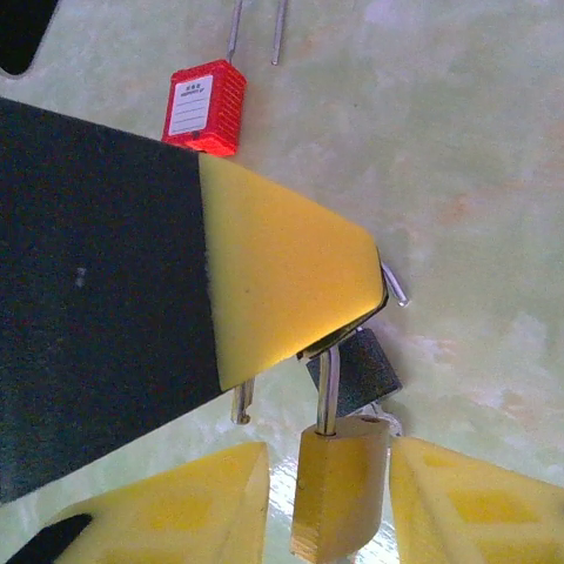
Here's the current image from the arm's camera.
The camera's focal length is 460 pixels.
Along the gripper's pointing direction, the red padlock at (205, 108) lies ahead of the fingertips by 18.2 cm.
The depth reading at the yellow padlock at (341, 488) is 8.8 cm.
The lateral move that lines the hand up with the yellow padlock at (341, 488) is 0.2 cm right.
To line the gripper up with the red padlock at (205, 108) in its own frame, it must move 5.5 cm up.
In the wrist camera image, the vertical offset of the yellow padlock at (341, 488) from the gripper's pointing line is 0.1 cm down.
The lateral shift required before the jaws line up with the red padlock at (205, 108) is 6.1 cm left.
